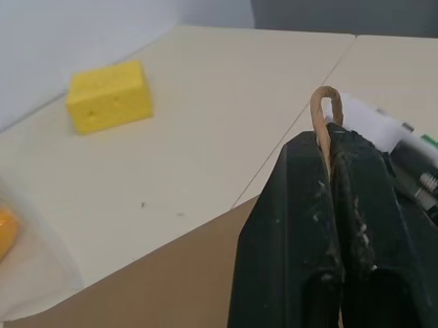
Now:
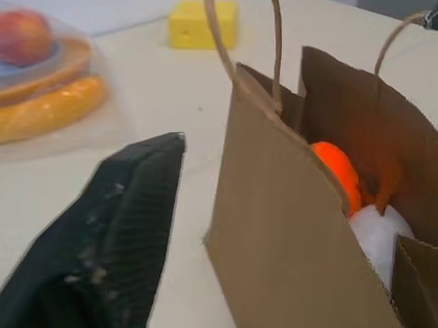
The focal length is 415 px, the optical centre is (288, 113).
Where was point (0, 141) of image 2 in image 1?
out of view
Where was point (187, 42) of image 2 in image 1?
[96, 124]
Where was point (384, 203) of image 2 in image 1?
out of view
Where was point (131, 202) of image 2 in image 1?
on the gripper
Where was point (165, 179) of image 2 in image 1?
on the gripper
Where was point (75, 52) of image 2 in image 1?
out of view
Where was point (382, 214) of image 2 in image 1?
out of view
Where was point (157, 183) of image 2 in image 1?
on the gripper
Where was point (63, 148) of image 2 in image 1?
out of view
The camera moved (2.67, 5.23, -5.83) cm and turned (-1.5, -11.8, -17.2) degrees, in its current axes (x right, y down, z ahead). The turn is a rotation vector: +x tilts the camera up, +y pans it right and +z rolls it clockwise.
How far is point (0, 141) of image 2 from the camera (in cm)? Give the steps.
In image 1: out of view, so can't triangulate
Estimated depth: about 40.1 cm
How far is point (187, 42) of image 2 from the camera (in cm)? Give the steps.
In image 1: (96, 124)
Lens distortion: small
With the camera's turn undone = (96, 124) rotated by (1.5, 11.8, 17.2) degrees = (197, 72)
Parallax in y = 72 - 42 = 30 px
Pixels from centre = 72 - 113 = -41 px
Depth = (focal length * move down - pixels from centre * move ahead) / parallax = (415 * 5.23 - (-41) * (-5.83)) / 30 = (2170.45 - 239.03) / 30 = 1931.42 / 30 = 64.4 cm
